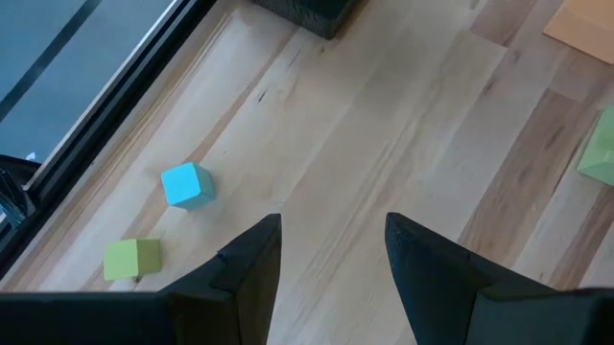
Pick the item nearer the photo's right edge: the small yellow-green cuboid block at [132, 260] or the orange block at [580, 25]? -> The orange block
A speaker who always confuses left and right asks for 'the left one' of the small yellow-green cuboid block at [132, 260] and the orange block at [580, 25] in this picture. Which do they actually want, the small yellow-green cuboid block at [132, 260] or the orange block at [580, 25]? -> The orange block
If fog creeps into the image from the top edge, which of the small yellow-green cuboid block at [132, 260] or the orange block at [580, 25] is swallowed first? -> The orange block
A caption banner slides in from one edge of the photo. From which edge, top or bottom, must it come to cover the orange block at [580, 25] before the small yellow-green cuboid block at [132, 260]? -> Top
